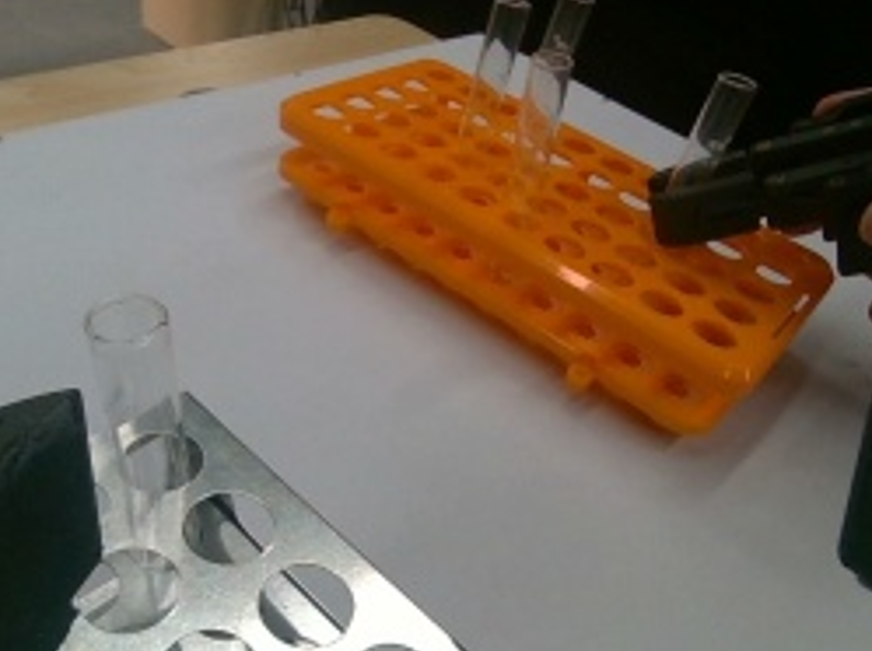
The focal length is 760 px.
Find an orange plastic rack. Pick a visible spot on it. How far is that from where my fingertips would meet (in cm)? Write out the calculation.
Where the fingertips would meet: at (456, 415), depth ~ 11.2 cm
Orange plastic rack: at (663, 323), depth ~ 28.1 cm
Forward = object depth - fingertip depth = 28.1 - 11.2 = 16.9 cm
Right of the fingertips ~ 9.2 cm
Down from the fingertips ~ -3.1 cm
Total distance = sqrt(forward**2 + right**2 + down**2) = sqrt(16.9**2 + 9.2**2 + (-3.1)**2) = 19.5 cm
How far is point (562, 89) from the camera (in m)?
0.272
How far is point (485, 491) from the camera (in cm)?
27.5
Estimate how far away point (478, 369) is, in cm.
32.1
